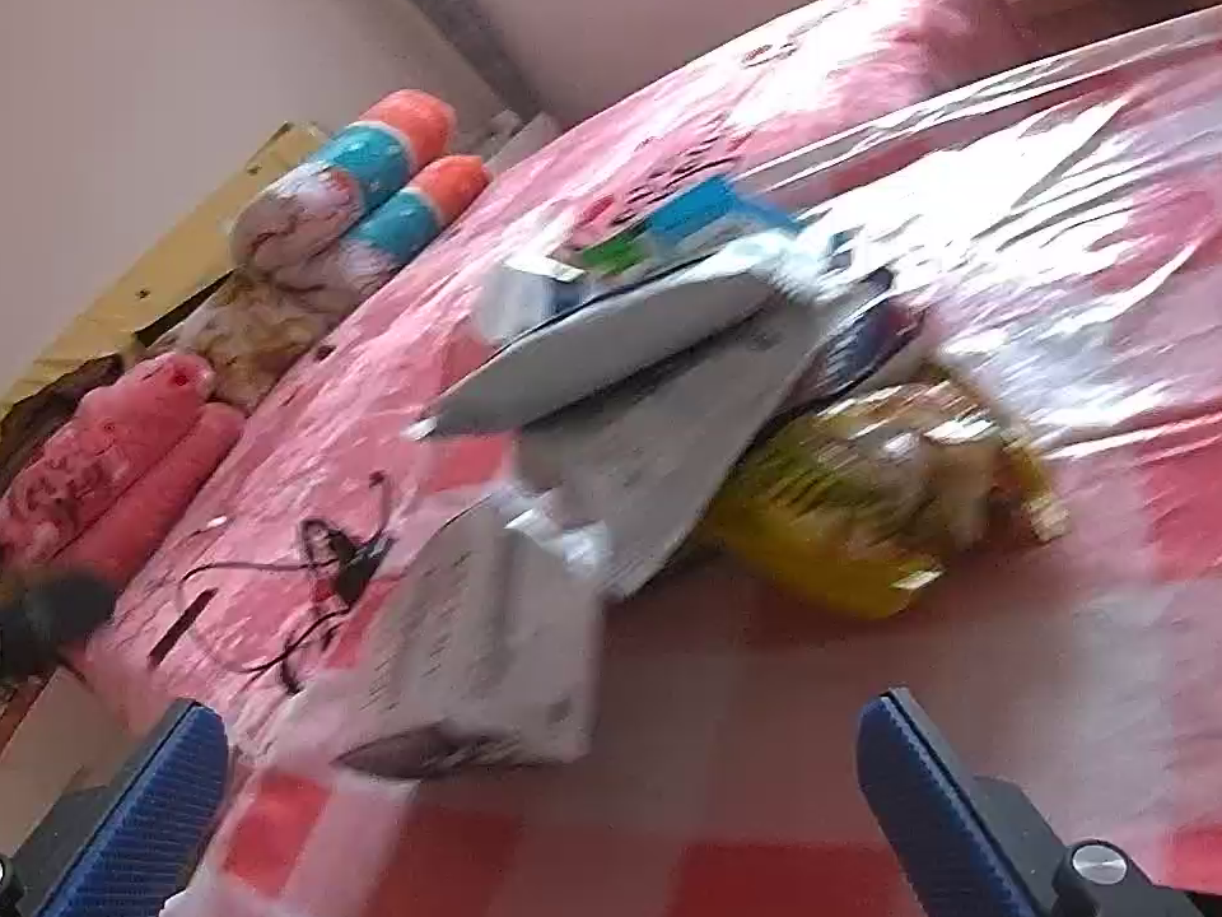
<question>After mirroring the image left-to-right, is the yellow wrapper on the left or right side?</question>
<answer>Left.</answer>
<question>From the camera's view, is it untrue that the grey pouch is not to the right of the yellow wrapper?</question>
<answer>No.</answer>
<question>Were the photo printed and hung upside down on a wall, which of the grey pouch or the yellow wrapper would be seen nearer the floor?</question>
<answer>The grey pouch.</answer>
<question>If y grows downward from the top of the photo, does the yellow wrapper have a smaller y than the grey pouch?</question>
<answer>No.</answer>
